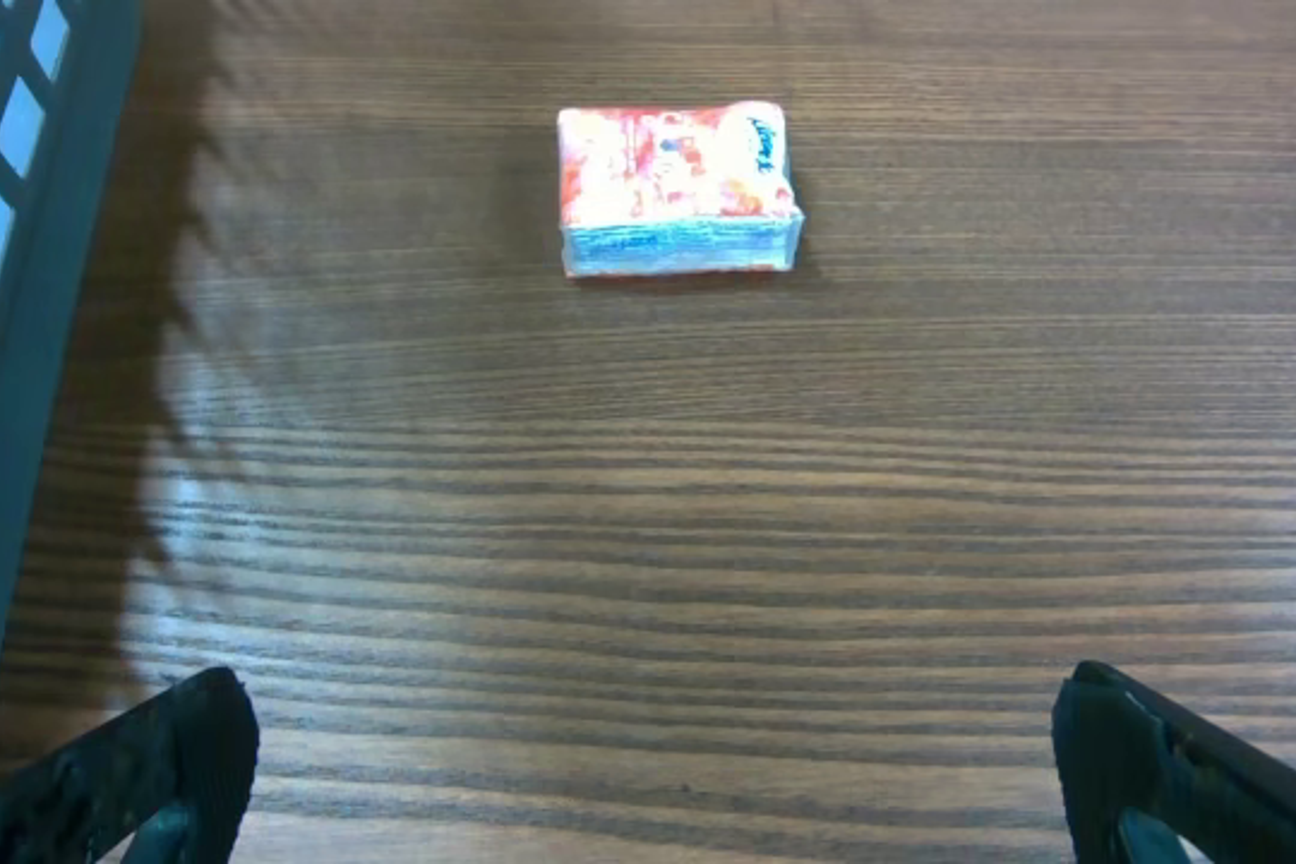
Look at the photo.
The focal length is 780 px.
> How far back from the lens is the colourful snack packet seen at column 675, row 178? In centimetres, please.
About 23.8 cm.
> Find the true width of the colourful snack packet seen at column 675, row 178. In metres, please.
Maybe 0.049 m.
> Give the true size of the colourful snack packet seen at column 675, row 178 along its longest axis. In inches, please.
2.7 in.
